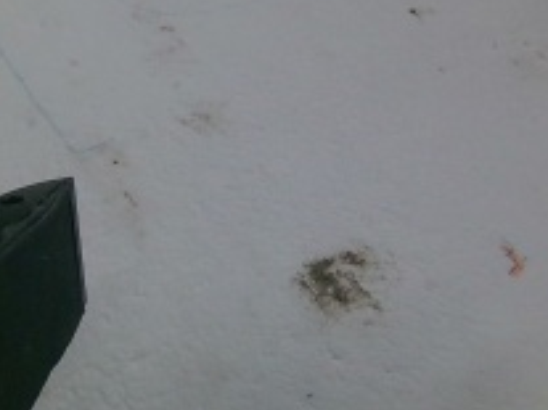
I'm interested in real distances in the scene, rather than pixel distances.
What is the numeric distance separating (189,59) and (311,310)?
0.368ft

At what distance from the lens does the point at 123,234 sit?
160 mm

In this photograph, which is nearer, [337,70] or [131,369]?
[131,369]

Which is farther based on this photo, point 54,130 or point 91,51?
point 91,51

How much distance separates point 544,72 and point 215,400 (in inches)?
7.82

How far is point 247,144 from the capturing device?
19.0 cm

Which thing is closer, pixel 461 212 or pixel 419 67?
pixel 461 212

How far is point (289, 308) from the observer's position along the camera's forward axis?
15.2 centimetres

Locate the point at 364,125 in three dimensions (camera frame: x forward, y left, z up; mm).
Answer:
(205, -32, 28)

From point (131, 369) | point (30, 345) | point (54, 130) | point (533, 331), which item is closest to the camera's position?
point (30, 345)

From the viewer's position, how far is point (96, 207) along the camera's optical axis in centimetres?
16.4

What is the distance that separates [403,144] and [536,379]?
87mm

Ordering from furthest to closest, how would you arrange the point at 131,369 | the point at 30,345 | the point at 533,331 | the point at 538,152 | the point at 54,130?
the point at 538,152
the point at 54,130
the point at 533,331
the point at 131,369
the point at 30,345

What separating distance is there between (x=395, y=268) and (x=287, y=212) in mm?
35

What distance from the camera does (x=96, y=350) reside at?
5.38 inches

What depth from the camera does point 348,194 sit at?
18.2 cm

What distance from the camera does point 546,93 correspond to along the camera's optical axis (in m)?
0.235

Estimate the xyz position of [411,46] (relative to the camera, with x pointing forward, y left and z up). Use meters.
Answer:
(0.244, -0.059, 0.068)

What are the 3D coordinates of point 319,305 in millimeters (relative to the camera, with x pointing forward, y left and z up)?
(154, -12, -26)

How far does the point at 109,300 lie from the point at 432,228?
0.097 metres

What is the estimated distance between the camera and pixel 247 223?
0.168 m

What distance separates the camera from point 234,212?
17.0 centimetres

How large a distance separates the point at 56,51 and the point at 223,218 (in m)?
0.097
